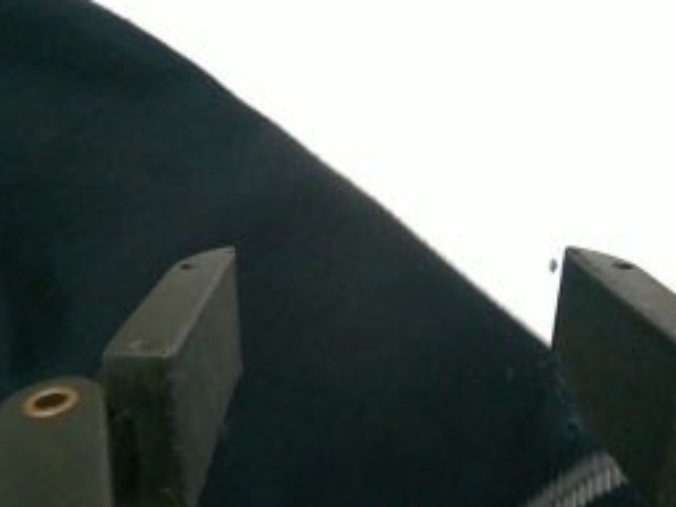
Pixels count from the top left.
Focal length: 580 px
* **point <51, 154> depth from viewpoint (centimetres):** 22.7
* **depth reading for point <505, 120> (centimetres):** 25.1
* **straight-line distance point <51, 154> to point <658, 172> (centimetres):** 24.4
